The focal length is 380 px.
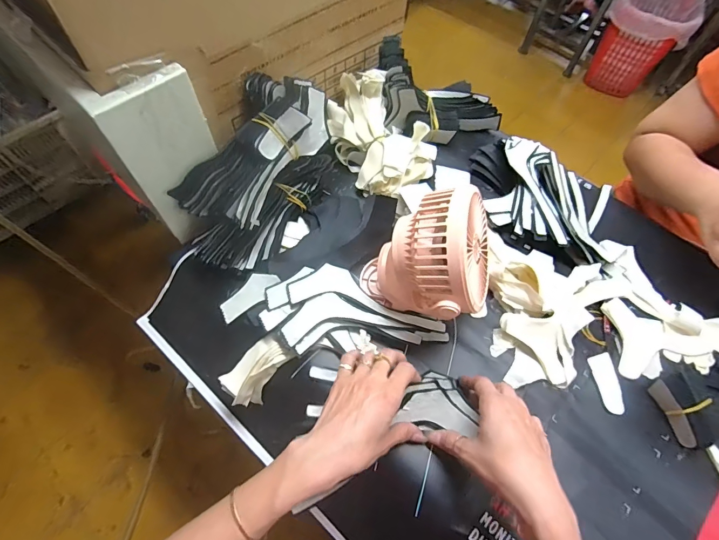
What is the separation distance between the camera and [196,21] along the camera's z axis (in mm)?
371

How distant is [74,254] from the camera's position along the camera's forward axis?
119.0 centimetres

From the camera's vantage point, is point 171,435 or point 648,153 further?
point 171,435

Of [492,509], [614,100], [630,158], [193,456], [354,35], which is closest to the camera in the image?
[492,509]

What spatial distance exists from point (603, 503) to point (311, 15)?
633mm

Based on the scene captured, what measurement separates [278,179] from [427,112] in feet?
0.860

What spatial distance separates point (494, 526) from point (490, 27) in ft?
7.592

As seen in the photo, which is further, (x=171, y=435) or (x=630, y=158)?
(x=171, y=435)

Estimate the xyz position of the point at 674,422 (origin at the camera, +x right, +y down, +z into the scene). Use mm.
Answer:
(338, 163, 405)

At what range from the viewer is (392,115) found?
1.925 ft

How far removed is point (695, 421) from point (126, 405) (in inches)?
47.07

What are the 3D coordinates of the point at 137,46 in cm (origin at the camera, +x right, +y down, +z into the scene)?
(-20.4, -20.5, 34.8)

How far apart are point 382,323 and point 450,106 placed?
37.4cm

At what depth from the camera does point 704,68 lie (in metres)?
0.523

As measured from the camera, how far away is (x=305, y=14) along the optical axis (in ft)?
1.516

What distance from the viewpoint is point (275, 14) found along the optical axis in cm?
43.3

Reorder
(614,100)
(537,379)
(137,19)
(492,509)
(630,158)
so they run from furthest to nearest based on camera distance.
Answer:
(614,100), (630,158), (537,379), (492,509), (137,19)

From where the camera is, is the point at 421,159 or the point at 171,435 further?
the point at 171,435

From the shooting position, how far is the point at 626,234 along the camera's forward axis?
543mm

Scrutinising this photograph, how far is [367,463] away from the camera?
341 millimetres

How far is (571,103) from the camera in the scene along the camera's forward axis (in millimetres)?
1898

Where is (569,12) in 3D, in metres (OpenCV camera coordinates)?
(1.014, -1.246, 1.826)

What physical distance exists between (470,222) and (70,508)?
1198 millimetres
